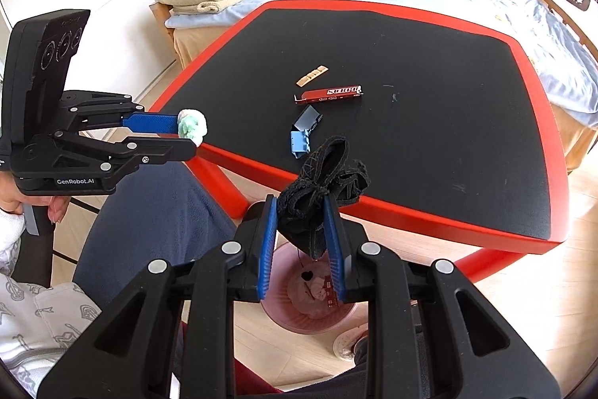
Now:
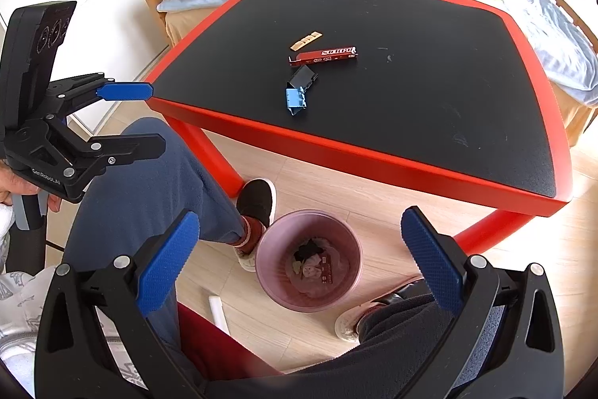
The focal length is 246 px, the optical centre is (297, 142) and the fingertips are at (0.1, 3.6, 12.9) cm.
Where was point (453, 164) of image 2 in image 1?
[448, 211]
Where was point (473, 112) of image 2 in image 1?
[474, 156]
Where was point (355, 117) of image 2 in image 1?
[357, 162]
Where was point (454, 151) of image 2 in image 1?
[452, 198]
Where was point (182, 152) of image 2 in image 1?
[189, 184]
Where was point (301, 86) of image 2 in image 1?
[306, 128]
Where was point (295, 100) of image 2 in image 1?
[299, 144]
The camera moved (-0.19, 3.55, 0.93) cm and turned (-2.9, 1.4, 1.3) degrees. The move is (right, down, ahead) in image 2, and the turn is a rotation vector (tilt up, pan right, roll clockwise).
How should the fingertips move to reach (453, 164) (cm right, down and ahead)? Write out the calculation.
Match in image 1: (448, 211)
Lens distortion: too large to triangulate
Estimated depth ≈ 21.1 cm
Right of the camera ≈ 15.6 cm
Down from the camera ≈ 2.2 cm
From the fingertips = (right, down, depth) − fingertips = (15.6, 2.2, 21.1) − (0.1, 3.6, 12.9) = (15.5, -1.4, 8.2) cm
Between the fingers? no
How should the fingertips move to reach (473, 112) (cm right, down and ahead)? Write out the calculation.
Match in image 1: (474, 156)
Lens distortion: too large to triangulate
Estimated depth ≈ 24.0 cm
Right of the camera ≈ 21.2 cm
Down from the camera ≈ -3.5 cm
From the fingertips = (right, down, depth) − fingertips = (21.2, -3.5, 24.0) − (0.1, 3.6, 12.9) = (21.1, -7.1, 11.1) cm
Between the fingers? no
